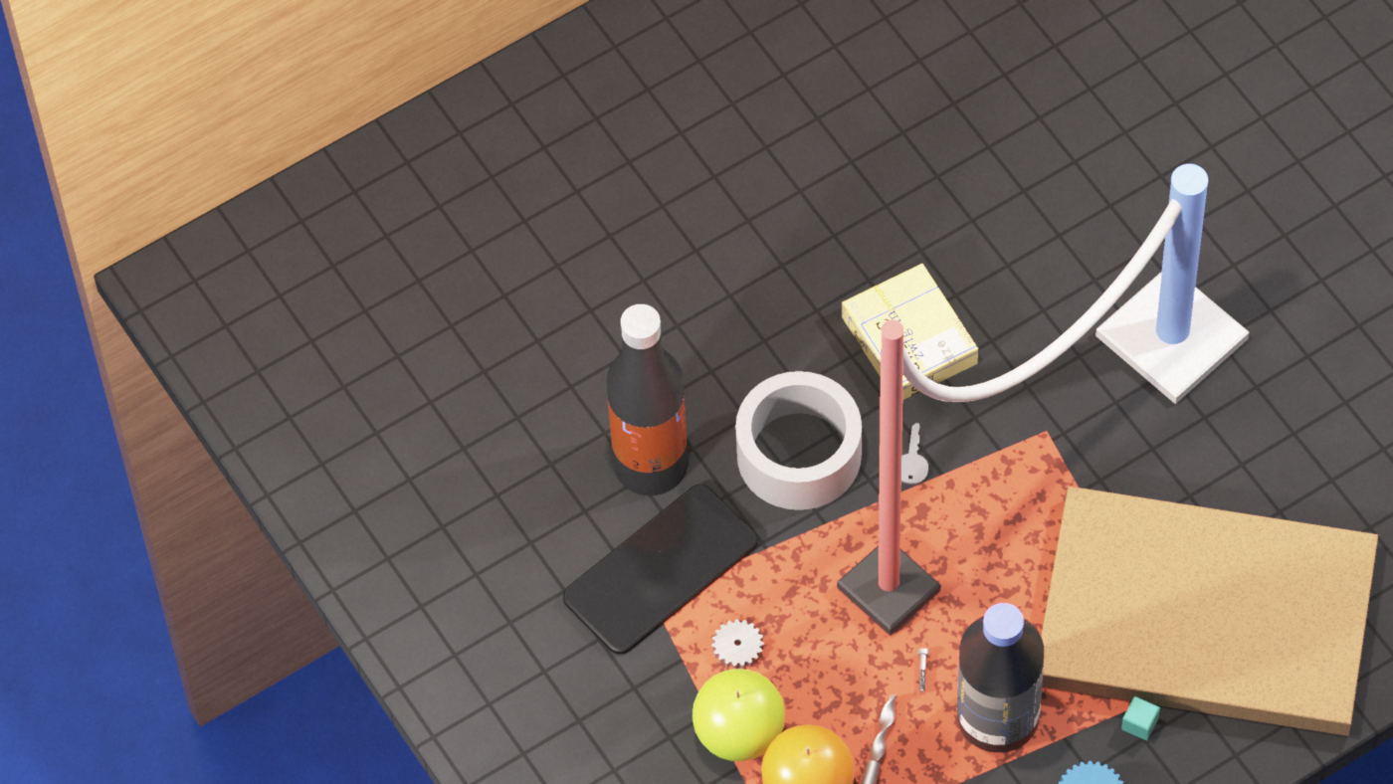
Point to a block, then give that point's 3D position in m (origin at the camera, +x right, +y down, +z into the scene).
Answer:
[1140, 718], at (0.345, 0.254, 3.970)

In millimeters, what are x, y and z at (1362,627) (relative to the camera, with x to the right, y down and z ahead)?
(522, 184, 4001)

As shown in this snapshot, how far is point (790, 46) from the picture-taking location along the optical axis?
4303 millimetres

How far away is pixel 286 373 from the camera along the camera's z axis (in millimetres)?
4164

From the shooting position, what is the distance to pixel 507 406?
4143 millimetres

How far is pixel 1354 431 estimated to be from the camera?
4.112 m

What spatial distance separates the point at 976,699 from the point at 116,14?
846 millimetres

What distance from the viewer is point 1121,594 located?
4.021m

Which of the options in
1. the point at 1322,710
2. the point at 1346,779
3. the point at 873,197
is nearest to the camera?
the point at 1322,710

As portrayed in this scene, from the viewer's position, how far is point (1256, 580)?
402.3cm

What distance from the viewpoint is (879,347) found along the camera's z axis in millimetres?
4130

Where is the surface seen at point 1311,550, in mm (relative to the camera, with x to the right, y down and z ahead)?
(486, 125, 4035)

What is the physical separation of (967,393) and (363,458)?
538 mm

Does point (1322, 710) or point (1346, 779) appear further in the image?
point (1346, 779)

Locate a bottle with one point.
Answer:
(647,408)

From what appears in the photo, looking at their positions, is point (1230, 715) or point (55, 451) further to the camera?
point (55, 451)

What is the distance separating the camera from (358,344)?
4.175 metres

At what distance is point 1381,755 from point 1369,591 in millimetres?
936

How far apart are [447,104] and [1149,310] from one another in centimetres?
61.7
